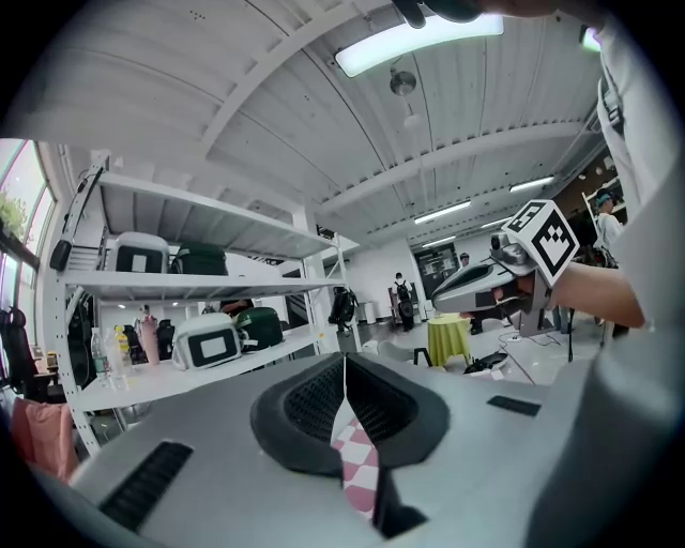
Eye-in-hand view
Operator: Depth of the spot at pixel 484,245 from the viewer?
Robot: Roughly 14.6 ft from the viewpoint.
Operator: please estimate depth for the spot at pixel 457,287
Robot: Estimated at 0.6 ft.
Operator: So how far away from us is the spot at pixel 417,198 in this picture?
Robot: That's 9.8 ft.
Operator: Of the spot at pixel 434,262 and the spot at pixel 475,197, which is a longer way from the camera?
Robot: The spot at pixel 434,262 is farther.
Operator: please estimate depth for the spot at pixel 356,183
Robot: Close to 7.7 ft.
